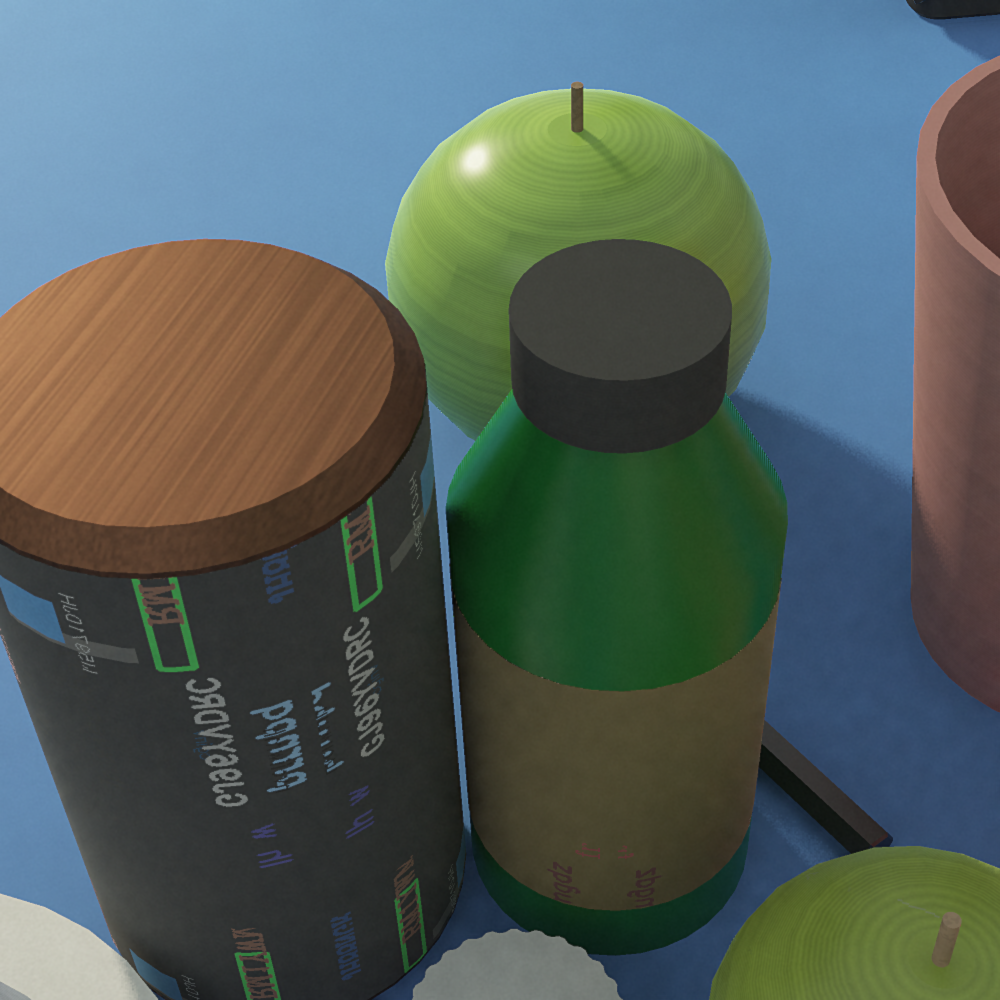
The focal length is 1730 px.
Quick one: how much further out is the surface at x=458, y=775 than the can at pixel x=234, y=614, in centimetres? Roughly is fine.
8 cm.

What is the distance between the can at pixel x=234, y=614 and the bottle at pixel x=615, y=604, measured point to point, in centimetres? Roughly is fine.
5 cm.

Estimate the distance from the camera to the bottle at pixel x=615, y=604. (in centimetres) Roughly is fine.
24 cm.

